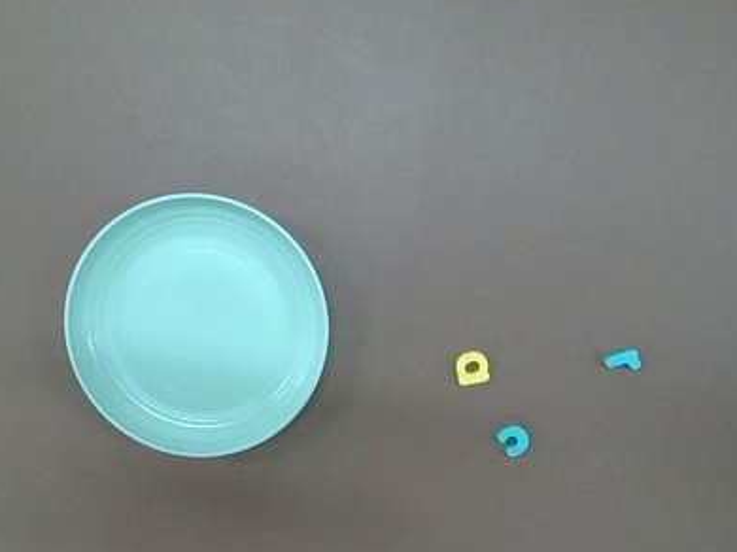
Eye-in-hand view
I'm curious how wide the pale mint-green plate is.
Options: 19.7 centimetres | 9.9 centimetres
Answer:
19.7 centimetres
